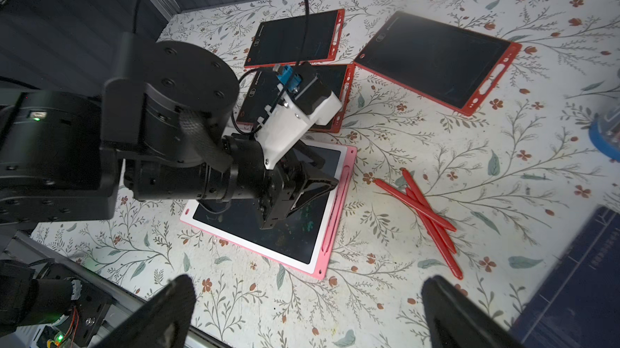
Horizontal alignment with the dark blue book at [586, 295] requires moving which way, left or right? right
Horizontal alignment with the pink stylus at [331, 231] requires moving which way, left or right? right
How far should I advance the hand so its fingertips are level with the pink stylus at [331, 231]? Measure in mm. 190mm
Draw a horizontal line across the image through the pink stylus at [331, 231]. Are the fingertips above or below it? below
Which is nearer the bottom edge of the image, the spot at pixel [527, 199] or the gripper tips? the gripper tips
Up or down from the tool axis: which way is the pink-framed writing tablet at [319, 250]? down
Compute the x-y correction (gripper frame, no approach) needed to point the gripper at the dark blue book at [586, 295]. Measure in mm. 261mm to the right, 124mm down
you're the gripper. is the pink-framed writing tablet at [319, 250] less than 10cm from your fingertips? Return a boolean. false
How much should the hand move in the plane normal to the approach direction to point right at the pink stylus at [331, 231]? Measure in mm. 24mm to the right, 150mm down
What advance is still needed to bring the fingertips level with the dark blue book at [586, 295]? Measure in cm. 8.5cm
